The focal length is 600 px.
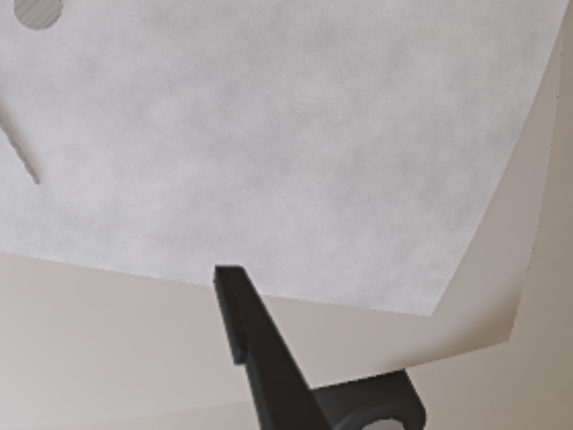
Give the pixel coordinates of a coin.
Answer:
(37, 7)

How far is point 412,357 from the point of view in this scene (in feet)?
1.511

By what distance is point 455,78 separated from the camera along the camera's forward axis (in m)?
0.347

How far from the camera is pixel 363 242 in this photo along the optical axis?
38.7cm

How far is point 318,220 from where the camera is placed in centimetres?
36.9

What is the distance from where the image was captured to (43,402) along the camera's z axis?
0.395 metres
